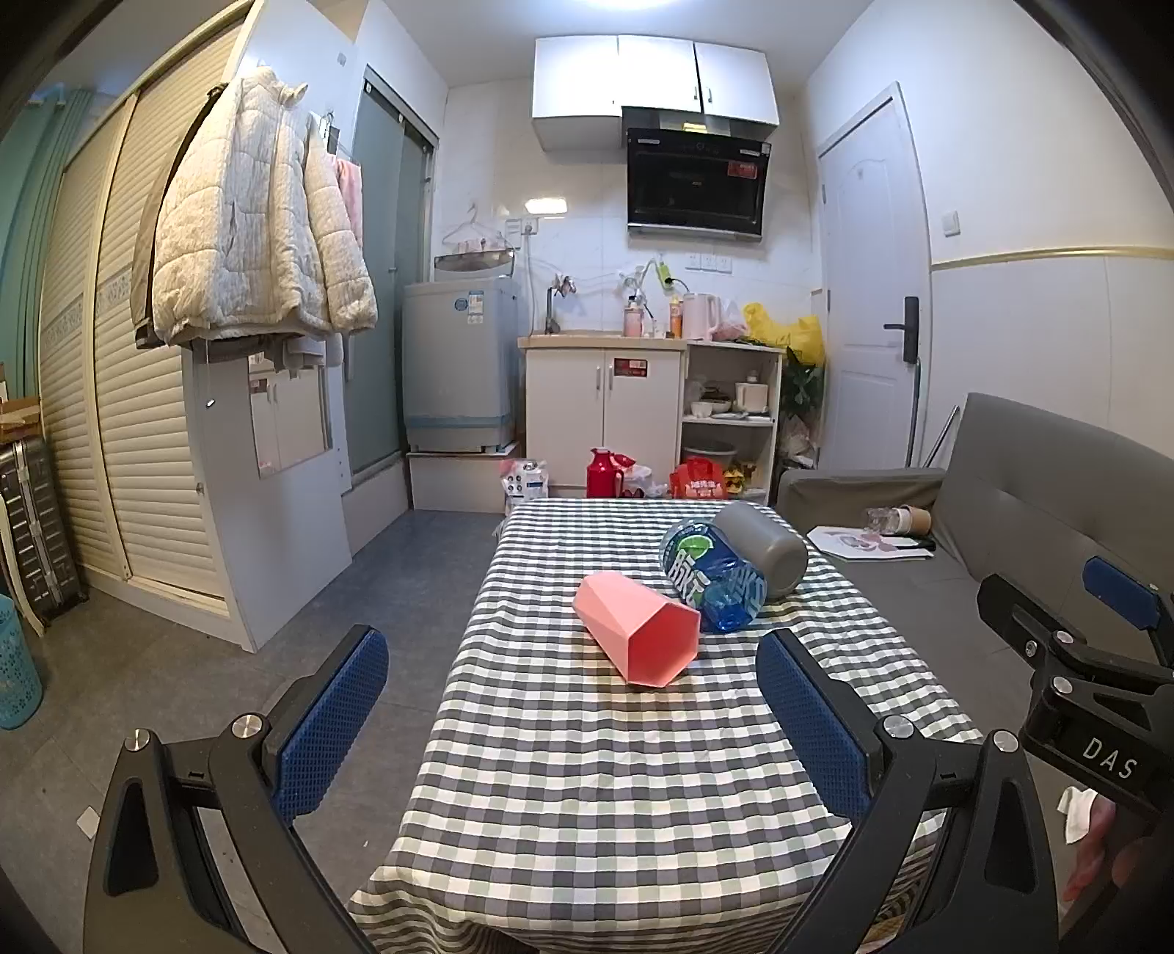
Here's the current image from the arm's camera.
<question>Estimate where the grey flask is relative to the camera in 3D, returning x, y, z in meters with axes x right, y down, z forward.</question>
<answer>(0.184, 0.043, 0.401)</answer>
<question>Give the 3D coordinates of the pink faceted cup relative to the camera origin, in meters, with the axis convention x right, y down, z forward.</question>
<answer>(0.043, 0.083, 0.286)</answer>
